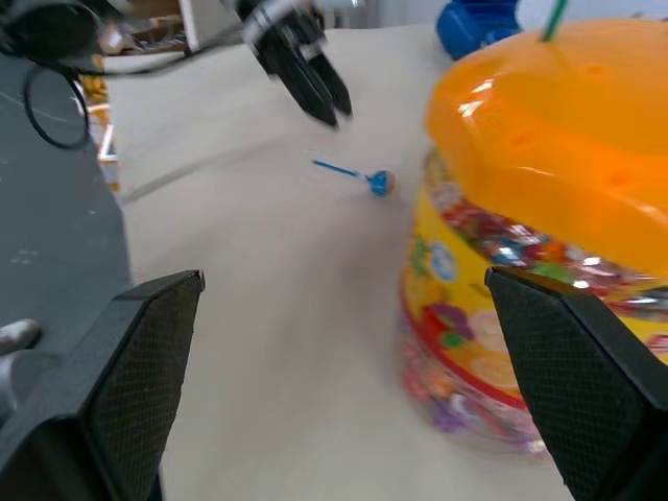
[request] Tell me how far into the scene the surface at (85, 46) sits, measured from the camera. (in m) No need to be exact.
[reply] 0.27m.
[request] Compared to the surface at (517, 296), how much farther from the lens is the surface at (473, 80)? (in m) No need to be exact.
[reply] 0.07m.
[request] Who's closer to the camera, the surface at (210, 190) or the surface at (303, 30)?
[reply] The surface at (303, 30).
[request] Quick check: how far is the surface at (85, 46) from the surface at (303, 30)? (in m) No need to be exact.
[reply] 0.15m.
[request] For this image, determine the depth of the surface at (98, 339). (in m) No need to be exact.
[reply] 0.06m.
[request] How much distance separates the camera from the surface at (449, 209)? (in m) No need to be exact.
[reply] 0.17m.
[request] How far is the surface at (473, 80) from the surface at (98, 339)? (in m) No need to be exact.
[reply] 0.15m.
